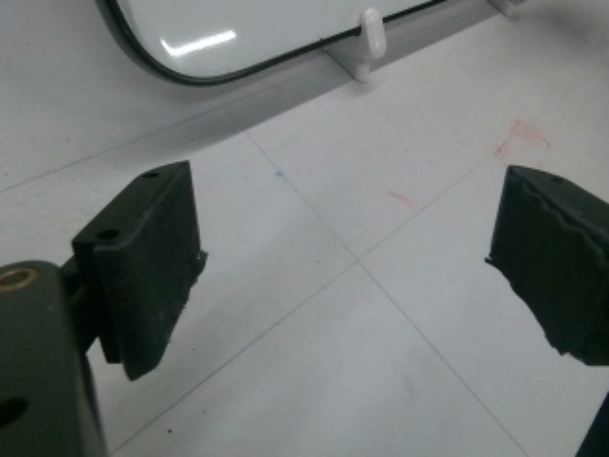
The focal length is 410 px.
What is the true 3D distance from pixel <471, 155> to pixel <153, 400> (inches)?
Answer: 7.4in
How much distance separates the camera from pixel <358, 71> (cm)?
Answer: 21.9cm
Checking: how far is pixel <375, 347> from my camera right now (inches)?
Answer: 6.0in
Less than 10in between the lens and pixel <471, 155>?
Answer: Yes
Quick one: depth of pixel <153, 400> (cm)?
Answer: 12.6cm
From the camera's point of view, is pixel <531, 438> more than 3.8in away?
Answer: Yes
